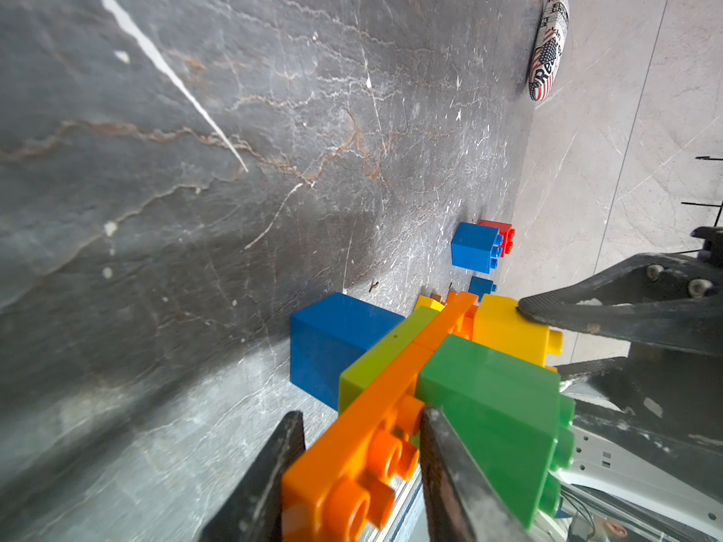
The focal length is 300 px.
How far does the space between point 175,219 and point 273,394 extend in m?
0.078

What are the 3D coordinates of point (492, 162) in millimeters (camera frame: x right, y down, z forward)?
(166, -130, 381)

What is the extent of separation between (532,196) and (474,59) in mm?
545

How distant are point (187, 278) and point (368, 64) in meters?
0.114

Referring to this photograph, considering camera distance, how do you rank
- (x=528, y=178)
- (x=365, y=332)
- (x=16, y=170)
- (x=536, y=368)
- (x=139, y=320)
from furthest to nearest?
(x=528, y=178) > (x=365, y=332) > (x=536, y=368) > (x=139, y=320) > (x=16, y=170)

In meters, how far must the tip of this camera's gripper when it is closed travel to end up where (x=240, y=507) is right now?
0.043

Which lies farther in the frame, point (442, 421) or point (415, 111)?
point (415, 111)

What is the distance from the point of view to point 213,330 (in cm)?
9.6

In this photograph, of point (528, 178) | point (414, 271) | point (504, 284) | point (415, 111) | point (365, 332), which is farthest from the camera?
point (504, 284)

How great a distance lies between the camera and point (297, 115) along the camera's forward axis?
0.106m

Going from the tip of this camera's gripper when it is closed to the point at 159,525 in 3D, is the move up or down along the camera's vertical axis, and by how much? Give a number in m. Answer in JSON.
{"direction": "down", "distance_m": 0.027}

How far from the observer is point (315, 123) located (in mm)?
113

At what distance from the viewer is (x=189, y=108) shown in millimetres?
76

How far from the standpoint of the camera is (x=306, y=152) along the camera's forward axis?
4.44 inches

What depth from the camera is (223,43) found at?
7.9 cm

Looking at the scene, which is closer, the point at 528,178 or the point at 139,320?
the point at 139,320

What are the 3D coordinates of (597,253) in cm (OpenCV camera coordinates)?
(51.7, -3.6, 66.6)

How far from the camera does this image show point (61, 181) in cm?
6.0

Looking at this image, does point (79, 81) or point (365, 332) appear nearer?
point (79, 81)

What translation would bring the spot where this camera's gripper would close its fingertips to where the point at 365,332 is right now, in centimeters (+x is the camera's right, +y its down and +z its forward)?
(0.2, -2.4, 2.6)

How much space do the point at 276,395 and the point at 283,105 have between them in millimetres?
106

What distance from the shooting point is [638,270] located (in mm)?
150

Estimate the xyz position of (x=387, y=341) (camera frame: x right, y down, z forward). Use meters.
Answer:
(0.009, 0.023, 0.110)

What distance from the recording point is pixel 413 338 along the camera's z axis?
4.35 inches

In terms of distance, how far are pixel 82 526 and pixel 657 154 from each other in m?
0.865

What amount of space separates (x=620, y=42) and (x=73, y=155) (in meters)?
0.859

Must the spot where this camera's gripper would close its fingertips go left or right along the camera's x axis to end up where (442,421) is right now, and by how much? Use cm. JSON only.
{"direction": "right", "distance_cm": 2.3}
